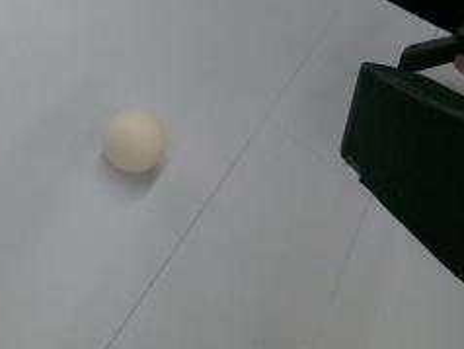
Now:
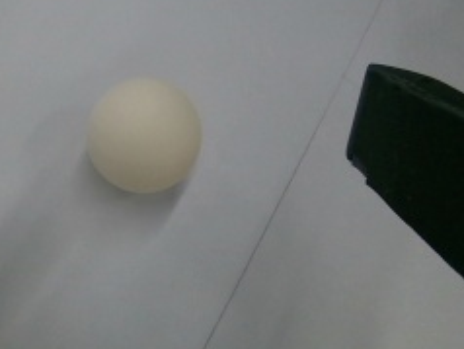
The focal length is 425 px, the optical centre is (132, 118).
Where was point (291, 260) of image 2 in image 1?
[223, 220]
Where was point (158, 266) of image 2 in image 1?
[143, 217]
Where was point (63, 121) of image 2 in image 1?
[89, 137]
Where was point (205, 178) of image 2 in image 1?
[173, 172]
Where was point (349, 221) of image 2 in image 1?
[262, 201]
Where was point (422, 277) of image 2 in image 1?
[308, 236]
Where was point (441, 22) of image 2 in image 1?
[337, 87]
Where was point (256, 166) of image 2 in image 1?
[204, 167]
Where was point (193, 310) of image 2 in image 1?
[163, 242]
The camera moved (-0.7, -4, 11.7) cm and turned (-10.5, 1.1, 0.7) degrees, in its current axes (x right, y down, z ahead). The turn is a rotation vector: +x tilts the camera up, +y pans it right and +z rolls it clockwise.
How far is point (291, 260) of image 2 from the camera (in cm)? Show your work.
In image 1: (223, 220)
Lens distortion: small
Corrected for the turn = (223, 220) rotated by (10.5, -1.1, -0.7) degrees = (213, 139)
Disparity in y = 139 - 260 = -121 px
Pixels from centre = 139 - 118 = 21 px
Depth = (focal length × move down - pixels from centre × move ahead) / disparity = (425 × (-4) - 21 × 11.7) / (-121) = (-1700 - 245.7) / (-121) = -1945.7 / (-121) = 16.1 cm
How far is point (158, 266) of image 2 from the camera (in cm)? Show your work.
In image 1: (143, 217)
Lens distortion: small
Corrected for the turn = (143, 217) rotated by (10.5, -1.1, -0.7) degrees = (135, 137)
Disparity in y = 137 - 266 = -129 px
Pixels from centre = 137 - 118 = 19 px
Depth = (focal length × move down - pixels from centre × move ahead) / disparity = (425 × (-4) - 19 × 11.7) / (-129) = (-1700 - 222.3) / (-129) = -1922.3 / (-129) = 14.9 cm
